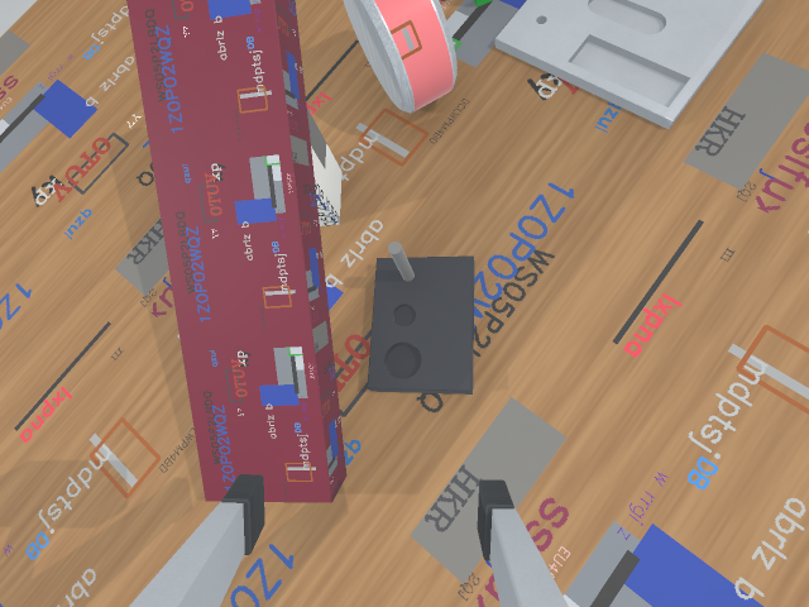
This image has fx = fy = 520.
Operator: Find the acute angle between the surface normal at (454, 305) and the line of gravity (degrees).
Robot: 0°
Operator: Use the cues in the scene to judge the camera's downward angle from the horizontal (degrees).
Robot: 70°
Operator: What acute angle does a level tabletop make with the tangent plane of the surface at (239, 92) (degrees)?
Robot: 27°
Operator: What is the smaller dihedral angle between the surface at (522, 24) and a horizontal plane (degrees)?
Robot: 0°
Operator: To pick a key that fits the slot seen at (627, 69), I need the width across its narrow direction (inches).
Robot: 1 inch
